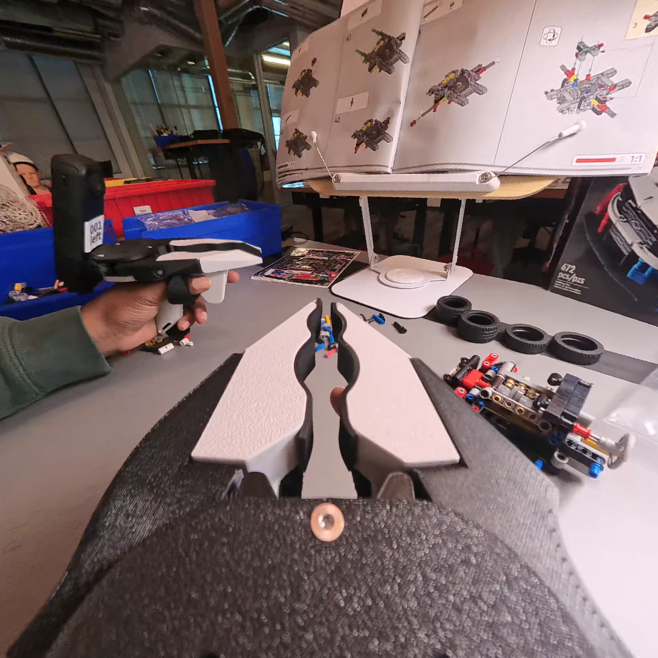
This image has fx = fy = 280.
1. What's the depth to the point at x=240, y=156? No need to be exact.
Approximately 325 cm
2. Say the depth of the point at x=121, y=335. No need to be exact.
Approximately 30 cm
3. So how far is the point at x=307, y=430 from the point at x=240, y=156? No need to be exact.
Approximately 393 cm
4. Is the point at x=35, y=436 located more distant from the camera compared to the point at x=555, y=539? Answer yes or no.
Yes
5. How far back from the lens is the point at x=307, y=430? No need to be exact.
Approximately 7 cm
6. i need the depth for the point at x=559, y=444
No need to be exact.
Approximately 18 cm
